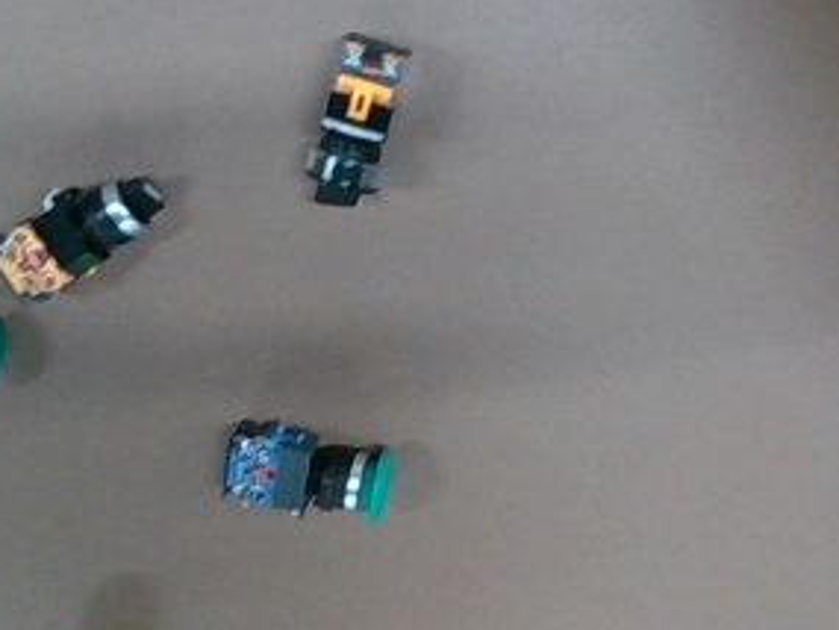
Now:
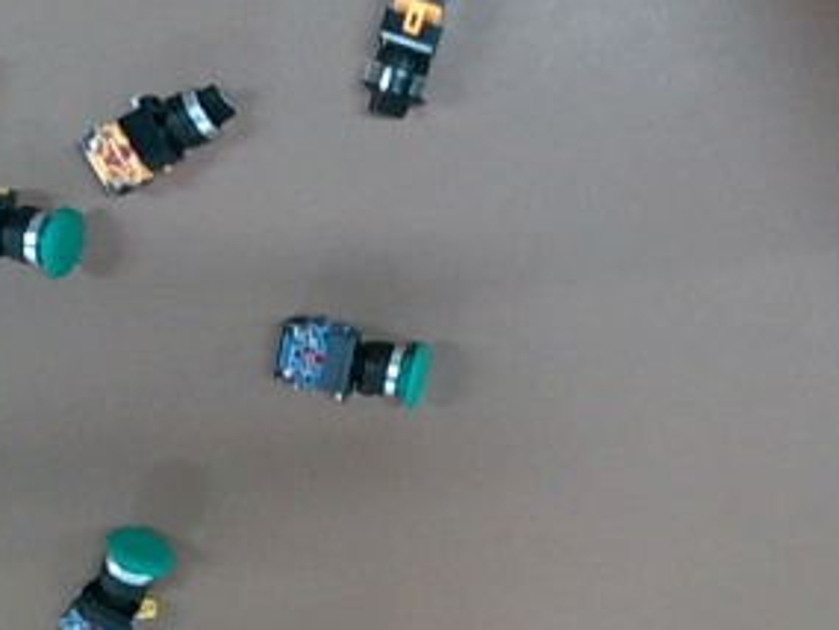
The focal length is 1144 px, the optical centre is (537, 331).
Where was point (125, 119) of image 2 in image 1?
[38, 220]
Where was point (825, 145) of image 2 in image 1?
[832, 221]
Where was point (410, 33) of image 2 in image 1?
[356, 120]
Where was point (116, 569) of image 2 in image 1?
out of view
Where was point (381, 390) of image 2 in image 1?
[341, 504]
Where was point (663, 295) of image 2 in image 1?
[652, 389]
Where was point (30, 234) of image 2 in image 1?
out of view
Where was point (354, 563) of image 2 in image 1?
out of view
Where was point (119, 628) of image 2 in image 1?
out of view
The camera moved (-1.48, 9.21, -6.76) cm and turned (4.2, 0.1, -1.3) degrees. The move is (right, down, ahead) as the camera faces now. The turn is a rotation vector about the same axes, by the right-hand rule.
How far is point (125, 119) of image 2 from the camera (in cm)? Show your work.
Match in image 1: (38, 220)
Lens distortion: small
With the camera's turn undone = (38, 220) rotated by (-4.2, -0.1, 1.3) degrees = (40, 293)
Parallax in y = 293 - 119 = 174 px
Pixels from centre = 293 - 331 = -38 px
Depth = (focal length * move down - pixels from centre * move ahead) / parallax = (1144 * 9.21 - (-38) * (-6.76)) / 174 = (10536.24 - 256.88) / 174 = 10279.36 / 174 = 59.1 cm
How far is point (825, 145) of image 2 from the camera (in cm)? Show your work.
Match in image 1: (832, 221)
Lens distortion: small
With the camera's turn undone = (832, 221) rotated by (-4.2, -0.1, 1.3) degrees = (830, 312)
Parallax in y = 312 - 145 = 167 px
Pixels from centre = 312 - 331 = -19 px
Depth = (focal length * move down - pixels from centre * move ahead) / parallax = (1144 * 9.21 - (-19) * (-6.76)) / 167 = (10536.24 - 128.44) / 167 = 10407.8 / 167 = 62.3 cm
